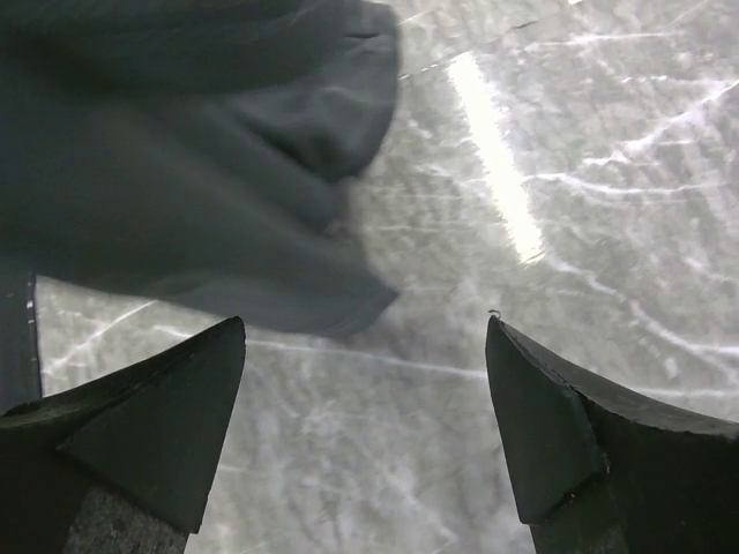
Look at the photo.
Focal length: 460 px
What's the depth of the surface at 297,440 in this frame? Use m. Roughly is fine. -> Close to 0.26 meters.
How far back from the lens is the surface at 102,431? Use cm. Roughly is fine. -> Estimated at 7 centimeters.
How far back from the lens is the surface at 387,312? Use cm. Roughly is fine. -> The depth is 25 centimeters.
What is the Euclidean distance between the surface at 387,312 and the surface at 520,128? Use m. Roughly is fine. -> It's about 0.12 meters.
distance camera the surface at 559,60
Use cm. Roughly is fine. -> I'd estimate 25 centimeters.
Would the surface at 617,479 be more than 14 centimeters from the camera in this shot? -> No.
